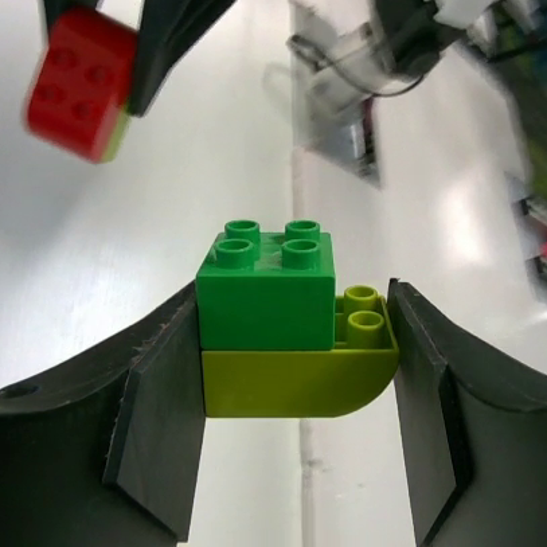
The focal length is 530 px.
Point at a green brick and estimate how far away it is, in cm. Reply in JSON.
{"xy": [264, 282], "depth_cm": 11.7}
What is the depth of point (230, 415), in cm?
12.8
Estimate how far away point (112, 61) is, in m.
0.226
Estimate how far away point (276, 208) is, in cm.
44.6
